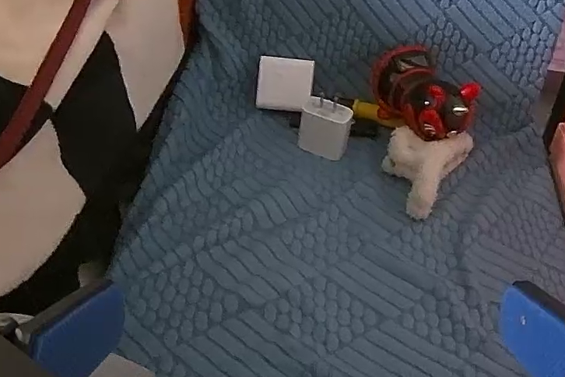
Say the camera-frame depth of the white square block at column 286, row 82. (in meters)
About 0.559 m.
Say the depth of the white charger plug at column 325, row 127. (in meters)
About 0.519 m.
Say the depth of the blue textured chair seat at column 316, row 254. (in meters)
About 0.441 m.
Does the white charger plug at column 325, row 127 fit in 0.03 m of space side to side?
No.
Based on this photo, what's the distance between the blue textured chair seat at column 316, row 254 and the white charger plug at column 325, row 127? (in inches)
About 5.0 in.
